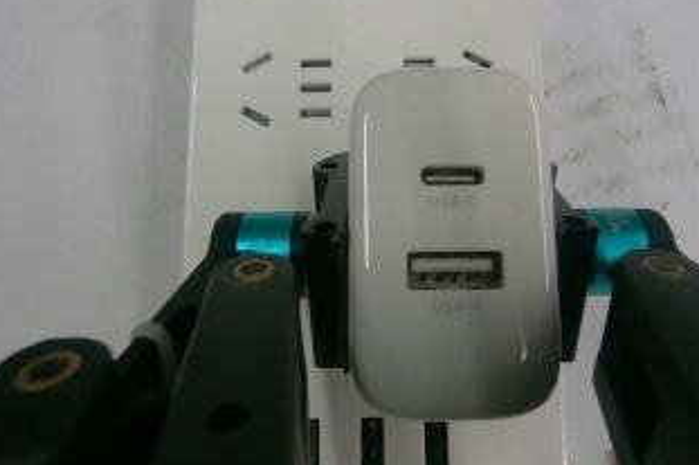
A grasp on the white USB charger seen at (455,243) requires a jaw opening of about 0.035 m.
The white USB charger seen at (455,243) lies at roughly 0.083 m from the camera.
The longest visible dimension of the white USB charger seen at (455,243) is 0.061 m.
